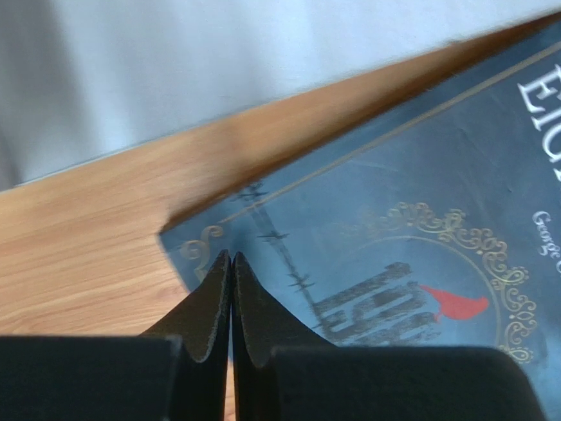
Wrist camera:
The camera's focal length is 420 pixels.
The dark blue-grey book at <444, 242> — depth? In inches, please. It's 6.1 inches away.
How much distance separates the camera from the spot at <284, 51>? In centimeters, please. 9.4 centimeters.
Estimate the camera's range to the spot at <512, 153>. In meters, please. 0.149 meters or so.
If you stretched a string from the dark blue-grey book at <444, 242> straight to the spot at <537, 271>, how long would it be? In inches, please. Straight line: 1.3 inches.
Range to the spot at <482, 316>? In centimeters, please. 15.9 centimeters, roughly.
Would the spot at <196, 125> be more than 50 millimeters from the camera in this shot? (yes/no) yes
